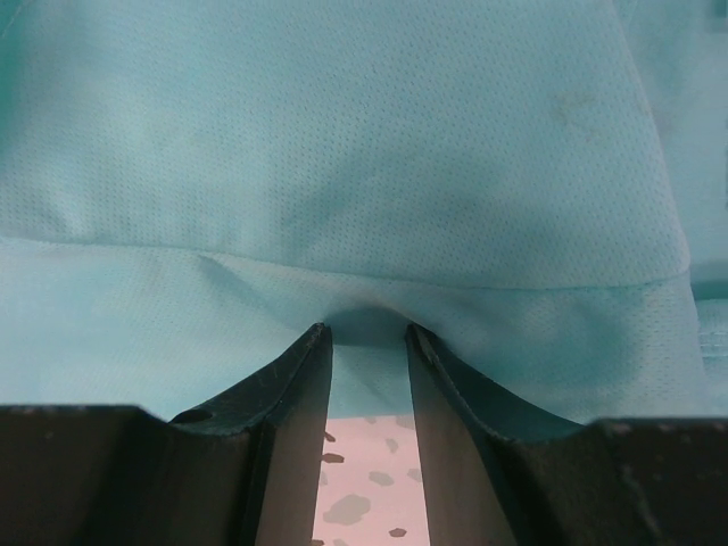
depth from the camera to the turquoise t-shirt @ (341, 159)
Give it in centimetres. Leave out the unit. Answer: 12.8
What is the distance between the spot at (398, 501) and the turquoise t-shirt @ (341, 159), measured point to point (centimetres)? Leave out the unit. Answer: 14.8
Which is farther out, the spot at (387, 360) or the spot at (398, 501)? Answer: spot at (398, 501)
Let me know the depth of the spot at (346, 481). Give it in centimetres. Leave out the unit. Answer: 19.3
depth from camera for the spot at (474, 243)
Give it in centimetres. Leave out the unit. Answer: 13.3
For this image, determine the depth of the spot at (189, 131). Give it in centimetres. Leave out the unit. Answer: 13.1
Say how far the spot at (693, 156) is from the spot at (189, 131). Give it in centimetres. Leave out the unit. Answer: 14.1
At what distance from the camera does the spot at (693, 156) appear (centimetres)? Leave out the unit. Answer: 12.0
